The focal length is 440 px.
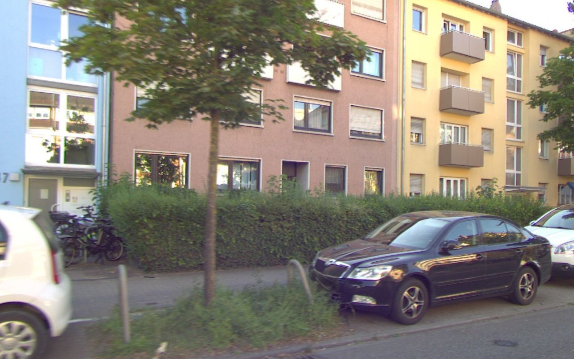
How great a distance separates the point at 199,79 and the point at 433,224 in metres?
4.10

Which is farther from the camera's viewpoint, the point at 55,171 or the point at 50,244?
the point at 55,171

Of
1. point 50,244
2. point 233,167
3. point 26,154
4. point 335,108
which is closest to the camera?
point 50,244

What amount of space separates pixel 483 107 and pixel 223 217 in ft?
67.4

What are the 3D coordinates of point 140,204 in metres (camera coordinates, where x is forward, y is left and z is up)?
(8.61, 2.87, -0.47)

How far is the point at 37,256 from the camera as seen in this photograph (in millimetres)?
4042

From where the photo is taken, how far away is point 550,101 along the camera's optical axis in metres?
11.9

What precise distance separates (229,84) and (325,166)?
1524 cm

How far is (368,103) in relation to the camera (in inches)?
827

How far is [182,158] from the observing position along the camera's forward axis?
16.6 metres

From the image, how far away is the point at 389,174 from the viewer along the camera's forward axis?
2158 centimetres

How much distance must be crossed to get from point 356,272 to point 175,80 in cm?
335

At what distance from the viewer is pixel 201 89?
5023 mm

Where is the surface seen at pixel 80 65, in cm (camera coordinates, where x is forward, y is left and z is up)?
(494, 230, 121)

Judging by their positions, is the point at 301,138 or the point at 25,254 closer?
the point at 25,254

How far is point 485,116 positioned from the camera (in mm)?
25094

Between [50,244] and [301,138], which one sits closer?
[50,244]

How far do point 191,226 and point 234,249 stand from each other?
1.12 meters

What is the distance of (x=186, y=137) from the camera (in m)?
16.6

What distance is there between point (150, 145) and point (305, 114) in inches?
270

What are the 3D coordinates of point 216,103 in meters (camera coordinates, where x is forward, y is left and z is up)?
(5.19, 0.83, 0.85)

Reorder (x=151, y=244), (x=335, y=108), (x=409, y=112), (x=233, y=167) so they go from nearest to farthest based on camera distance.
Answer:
(x=151, y=244)
(x=233, y=167)
(x=335, y=108)
(x=409, y=112)

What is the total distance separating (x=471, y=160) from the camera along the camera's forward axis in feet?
75.8
